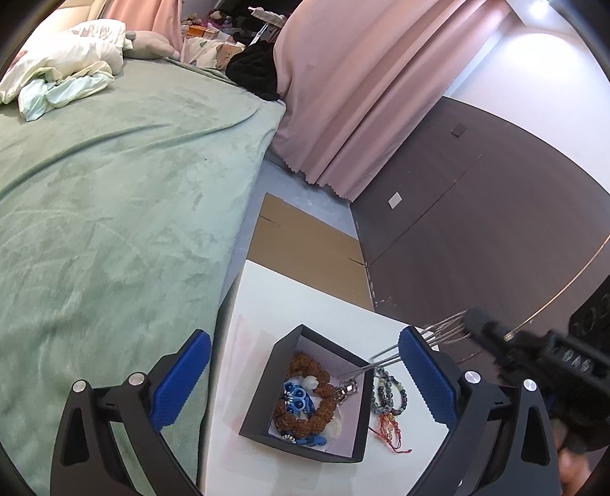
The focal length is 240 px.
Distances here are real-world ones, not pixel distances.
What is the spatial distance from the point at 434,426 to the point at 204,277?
45.3 centimetres

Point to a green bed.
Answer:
(93, 228)

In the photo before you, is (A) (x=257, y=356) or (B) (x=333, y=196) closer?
(A) (x=257, y=356)

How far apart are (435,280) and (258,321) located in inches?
35.08

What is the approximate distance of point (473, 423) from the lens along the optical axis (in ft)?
0.13

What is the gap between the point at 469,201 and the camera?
877mm

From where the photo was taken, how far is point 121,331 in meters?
0.17

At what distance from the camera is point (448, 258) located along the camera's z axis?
0.89 meters

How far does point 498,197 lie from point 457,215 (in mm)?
227

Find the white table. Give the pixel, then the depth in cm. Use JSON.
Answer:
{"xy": [267, 305], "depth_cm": 29.4}

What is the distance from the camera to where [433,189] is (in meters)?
1.12

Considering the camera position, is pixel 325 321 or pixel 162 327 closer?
pixel 162 327

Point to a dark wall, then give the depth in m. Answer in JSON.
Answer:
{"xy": [479, 236], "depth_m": 0.777}

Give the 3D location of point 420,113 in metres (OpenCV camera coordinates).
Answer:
(0.793, -0.944, 1.305)

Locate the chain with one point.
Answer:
(386, 359)

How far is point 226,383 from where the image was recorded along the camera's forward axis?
0.20 m

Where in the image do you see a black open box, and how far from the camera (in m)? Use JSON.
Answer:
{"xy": [263, 398], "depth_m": 0.179}

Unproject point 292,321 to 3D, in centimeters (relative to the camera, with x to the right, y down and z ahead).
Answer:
(-1.7, 9.5, 29.9)

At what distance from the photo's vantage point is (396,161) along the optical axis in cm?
153.3

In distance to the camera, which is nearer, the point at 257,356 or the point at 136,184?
the point at 257,356

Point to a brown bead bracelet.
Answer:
(300, 424)

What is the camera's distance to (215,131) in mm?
551

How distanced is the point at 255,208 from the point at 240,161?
70.7 centimetres
